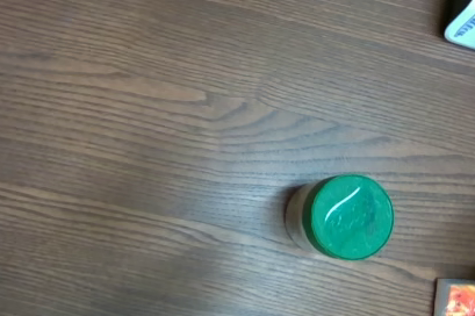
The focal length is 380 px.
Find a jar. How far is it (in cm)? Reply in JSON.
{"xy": [340, 208], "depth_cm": 28.0}
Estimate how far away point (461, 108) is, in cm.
38.5
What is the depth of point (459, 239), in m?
0.381
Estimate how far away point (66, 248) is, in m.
0.340
